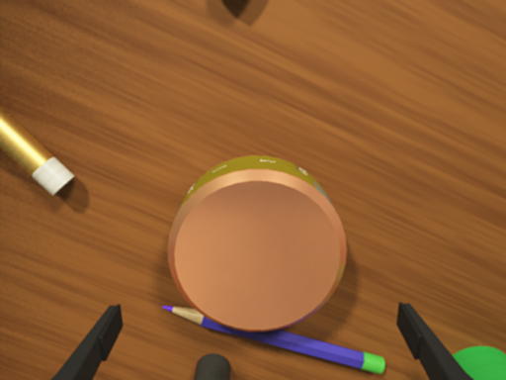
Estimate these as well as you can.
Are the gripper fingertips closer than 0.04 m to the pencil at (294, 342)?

no

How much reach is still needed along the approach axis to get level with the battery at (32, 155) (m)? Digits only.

0.065

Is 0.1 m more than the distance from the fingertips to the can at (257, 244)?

yes

